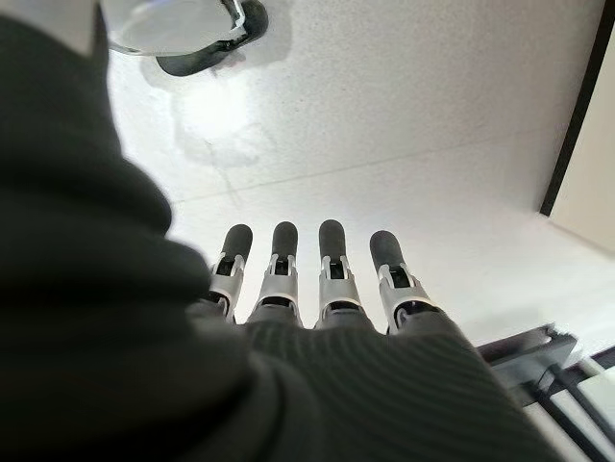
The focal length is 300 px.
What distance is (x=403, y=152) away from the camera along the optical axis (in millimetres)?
651

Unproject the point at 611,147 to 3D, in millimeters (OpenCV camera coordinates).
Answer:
(658, -132, 625)

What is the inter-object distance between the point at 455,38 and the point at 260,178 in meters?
0.445

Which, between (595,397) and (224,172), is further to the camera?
(595,397)

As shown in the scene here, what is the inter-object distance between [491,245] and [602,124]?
36.5 cm

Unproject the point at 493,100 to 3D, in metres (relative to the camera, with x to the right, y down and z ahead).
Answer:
(0.435, -0.237, 0.651)

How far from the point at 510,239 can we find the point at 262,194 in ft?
2.423

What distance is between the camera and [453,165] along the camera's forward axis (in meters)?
0.701

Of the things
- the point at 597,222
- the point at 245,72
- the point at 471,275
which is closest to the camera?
the point at 245,72

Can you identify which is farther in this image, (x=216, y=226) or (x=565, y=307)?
(x=565, y=307)

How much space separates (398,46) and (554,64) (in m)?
0.375

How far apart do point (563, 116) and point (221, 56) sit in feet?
2.575

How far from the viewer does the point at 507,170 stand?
750 mm

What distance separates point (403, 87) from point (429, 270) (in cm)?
50.5

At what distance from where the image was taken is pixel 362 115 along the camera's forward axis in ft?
1.931

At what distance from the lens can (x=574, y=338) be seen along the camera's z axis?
1061mm

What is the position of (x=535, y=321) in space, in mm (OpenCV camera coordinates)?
(898, 394, 1118)

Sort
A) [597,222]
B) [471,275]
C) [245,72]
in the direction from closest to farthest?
1. [245,72]
2. [597,222]
3. [471,275]

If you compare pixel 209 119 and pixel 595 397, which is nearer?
pixel 209 119

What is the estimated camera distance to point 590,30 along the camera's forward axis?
62.8cm

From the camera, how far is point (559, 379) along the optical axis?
3.636 ft

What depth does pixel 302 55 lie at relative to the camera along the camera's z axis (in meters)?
0.512

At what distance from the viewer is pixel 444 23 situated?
55.2 centimetres
